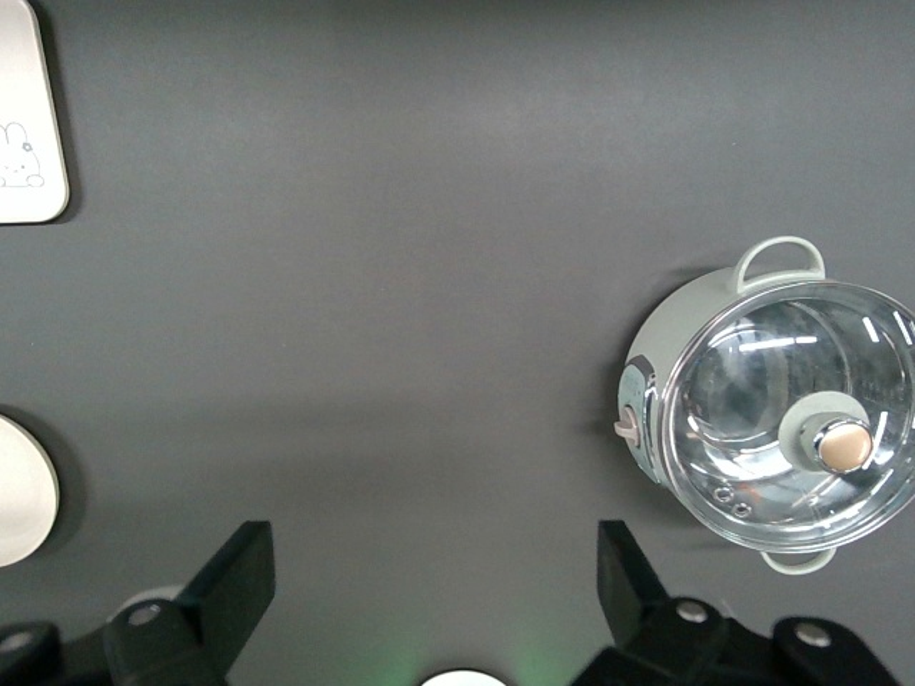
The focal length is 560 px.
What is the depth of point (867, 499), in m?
0.490
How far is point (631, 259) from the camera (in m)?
0.569
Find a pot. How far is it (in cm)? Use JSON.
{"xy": [767, 400], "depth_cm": 54.5}
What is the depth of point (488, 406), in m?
0.604
